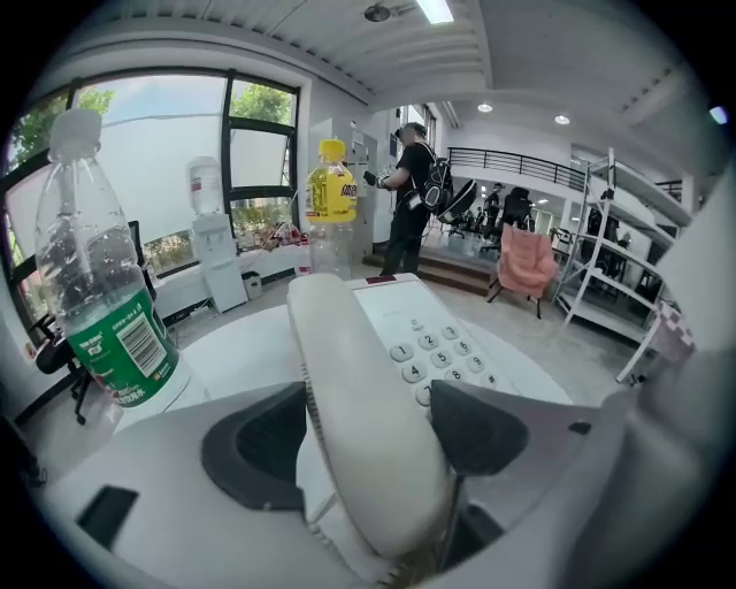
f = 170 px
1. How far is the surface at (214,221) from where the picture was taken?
Somewhere near 1.06m.
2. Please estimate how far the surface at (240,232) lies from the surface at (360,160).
Looks like 1.75m.
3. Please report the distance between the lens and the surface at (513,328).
I'd say 1.36m.
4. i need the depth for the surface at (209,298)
It's 1.37m away.
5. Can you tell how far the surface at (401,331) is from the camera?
0.15m from the camera.
